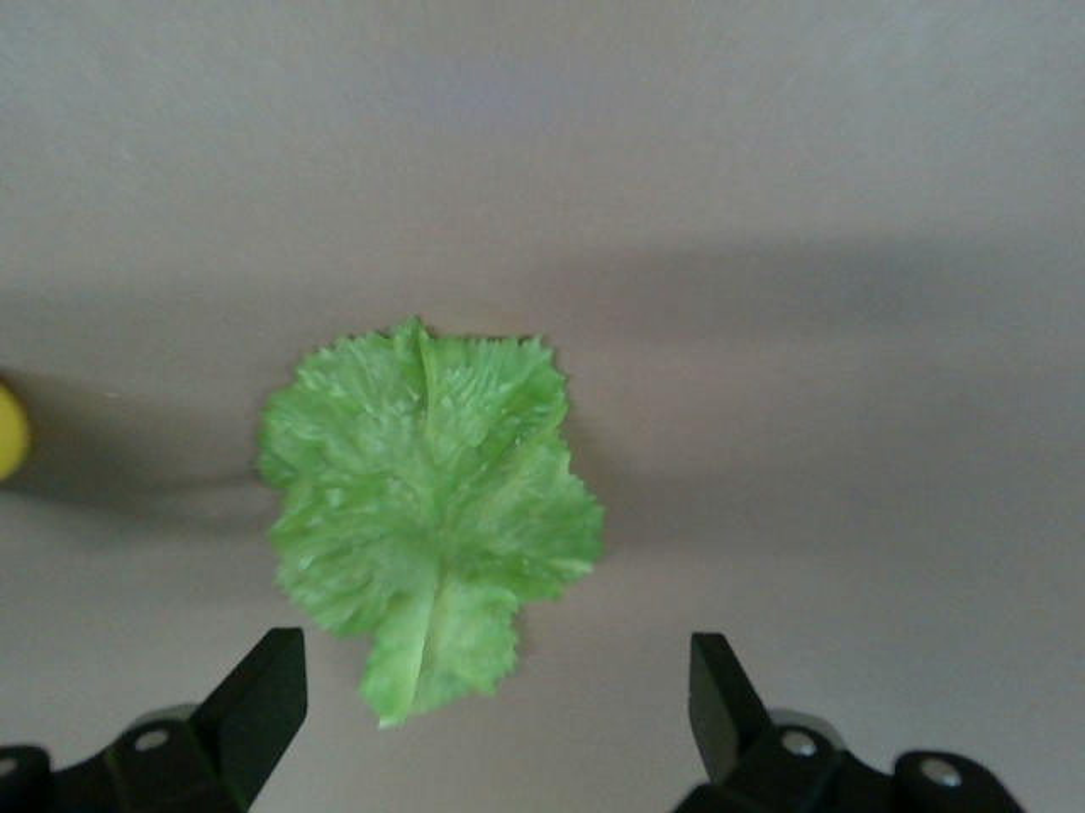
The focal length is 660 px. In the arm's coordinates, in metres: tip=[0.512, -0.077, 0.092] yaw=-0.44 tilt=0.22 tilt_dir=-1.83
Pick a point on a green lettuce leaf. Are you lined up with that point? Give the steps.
Green lettuce leaf: at (438, 512)
Going straight down, the gripper lands at: (505, 517)
Offset right in the image ~ -0.024 m
Offset up in the image ~ 0.002 m
Image right, in the arm's axes = (cos(yaw), sin(yaw)) = (cos(-0.44), sin(-0.44)) = (0.905, -0.426)
Image up, in the arm's axes = (-sin(yaw), cos(yaw)) = (0.426, 0.905)
Move = offset right * image right + offset up * image up = -0.024 * (0.905, -0.426) + 0.002 * (0.426, 0.905) = (-0.021, 0.012) m
Goal = tip + move = (0.512, -0.077) + (-0.021, 0.012) = (0.491, -0.065) m
Length of the move = sqrt((-0.021)**2 + 0.012**2) = 0.024 m
Lined up (within 0.02 m)? 0.024 >= 0.02, so no
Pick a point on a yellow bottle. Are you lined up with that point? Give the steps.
Yellow bottle: at (12, 419)
Going straight down, the gripper lands at: (505, 517)
Offset right in the image ~ -0.165 m
Offset up in the image ~ 0.037 m
Image right, in the arm's axes = (cos(yaw), sin(yaw)) = (cos(-0.44), sin(-0.44)) = (0.905, -0.426)
Image up, in the arm's axes = (-sin(yaw), cos(yaw)) = (0.426, 0.905)
Move = offset right * image right + offset up * image up = -0.165 * (0.905, -0.426) + 0.037 * (0.426, 0.905) = (-0.134, 0.104) m
Goal = tip + move = (0.512, -0.077) + (-0.134, 0.104) = (0.378, 0.027) m
Length of the move = sqrt((-0.134)**2 + 0.104**2) = 0.170 m
Lined up (within 0.02 m)? 0.170 >= 0.02, so no
